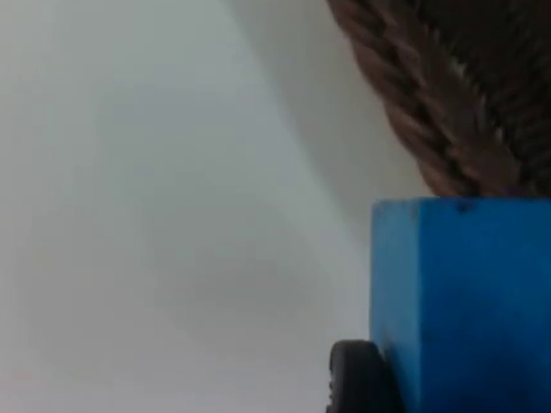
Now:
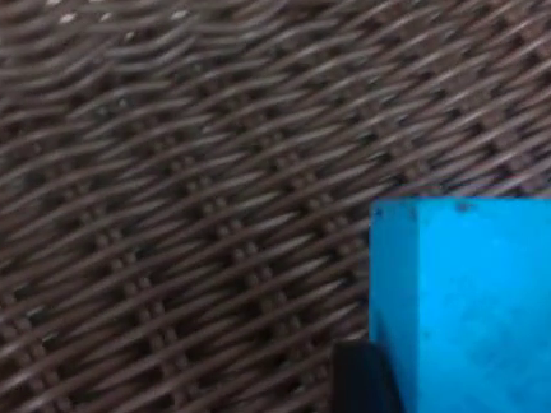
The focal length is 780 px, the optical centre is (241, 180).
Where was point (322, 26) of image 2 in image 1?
out of view
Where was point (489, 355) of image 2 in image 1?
moved
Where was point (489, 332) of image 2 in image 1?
moved
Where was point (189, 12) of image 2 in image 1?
out of view
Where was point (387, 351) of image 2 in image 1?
on the gripper
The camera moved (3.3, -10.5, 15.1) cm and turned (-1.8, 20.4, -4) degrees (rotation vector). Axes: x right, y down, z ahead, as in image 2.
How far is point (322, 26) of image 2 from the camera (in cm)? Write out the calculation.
In image 1: out of view, so can't triangulate
Depth: about 17.9 cm
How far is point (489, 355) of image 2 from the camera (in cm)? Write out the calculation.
In image 1: it moved, so can't triangulate
Depth: about 9.0 cm
